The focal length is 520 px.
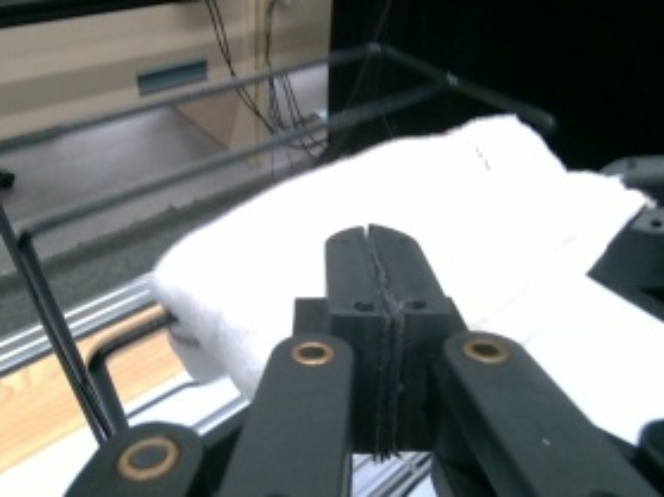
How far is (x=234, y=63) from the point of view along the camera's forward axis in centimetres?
146.8

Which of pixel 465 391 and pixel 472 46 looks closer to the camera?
pixel 465 391

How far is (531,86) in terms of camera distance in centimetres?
128.3

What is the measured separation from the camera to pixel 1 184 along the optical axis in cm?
147.2

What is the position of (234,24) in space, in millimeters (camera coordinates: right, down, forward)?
(-271, -620, 1403)

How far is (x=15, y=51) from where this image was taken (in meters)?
1.080

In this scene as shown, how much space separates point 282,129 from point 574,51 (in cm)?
92.0

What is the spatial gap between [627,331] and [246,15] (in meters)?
1.279

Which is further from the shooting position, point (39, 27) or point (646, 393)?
point (39, 27)

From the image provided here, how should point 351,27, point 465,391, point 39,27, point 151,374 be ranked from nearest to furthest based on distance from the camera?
1. point 465,391
2. point 151,374
3. point 39,27
4. point 351,27

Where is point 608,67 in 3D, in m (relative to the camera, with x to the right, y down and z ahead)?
(0.599, -0.394, 1.132)

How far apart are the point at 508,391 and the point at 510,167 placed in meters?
0.086

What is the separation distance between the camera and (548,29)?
120.0 cm

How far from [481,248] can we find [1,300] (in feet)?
4.473

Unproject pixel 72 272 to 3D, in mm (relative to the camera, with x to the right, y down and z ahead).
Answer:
(-663, 61, 1286)

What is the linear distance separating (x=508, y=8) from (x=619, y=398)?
110.3cm

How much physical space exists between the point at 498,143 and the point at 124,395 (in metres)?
0.365

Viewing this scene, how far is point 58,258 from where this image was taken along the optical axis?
4.320ft

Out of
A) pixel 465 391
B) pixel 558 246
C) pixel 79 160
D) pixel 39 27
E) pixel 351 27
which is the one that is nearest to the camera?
pixel 465 391

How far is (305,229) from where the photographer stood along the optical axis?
0.109 meters

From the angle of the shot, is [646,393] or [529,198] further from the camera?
[646,393]

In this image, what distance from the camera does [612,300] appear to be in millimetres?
523

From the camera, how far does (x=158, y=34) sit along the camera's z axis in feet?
4.186
